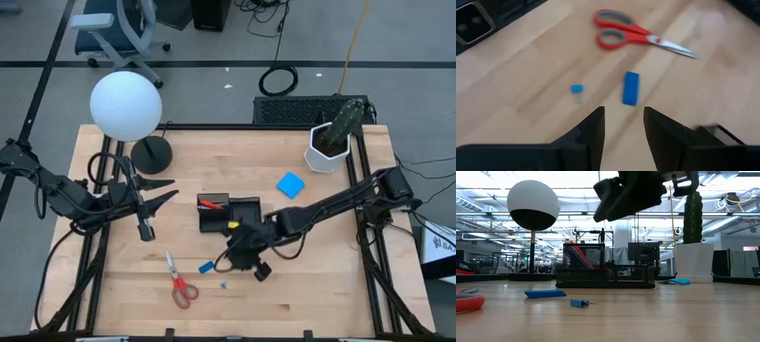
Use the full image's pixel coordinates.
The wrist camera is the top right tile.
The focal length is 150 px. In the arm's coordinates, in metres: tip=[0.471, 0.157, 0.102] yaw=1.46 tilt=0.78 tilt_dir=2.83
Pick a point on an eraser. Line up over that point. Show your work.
Eraser: pixel (631, 88)
Going straight down, the gripper lands at: (602, 129)
Offset right in the picture: about 0.039 m
Offset up in the picture: about 0.057 m
Picture right, in the arm's axes = (cos(yaw), sin(yaw)) = (cos(1.46), sin(1.46)) = (0.111, 0.994)
Picture up, in the arm's axes = (-sin(yaw), cos(yaw)) = (-0.994, 0.111)
Move = offset right * picture right + offset up * picture up = 0.039 * (0.111, 0.994) + 0.057 * (-0.994, 0.111) = (-0.052, 0.045) m
Target = tip + move = (0.471, 0.157) + (-0.052, 0.045) = (0.419, 0.202) m
Distance to move = sqrt((-0.052)^2 + 0.045^2) = 0.069 m
Already lined up (within 0.02 m)? 0.069 >= 0.02, so no
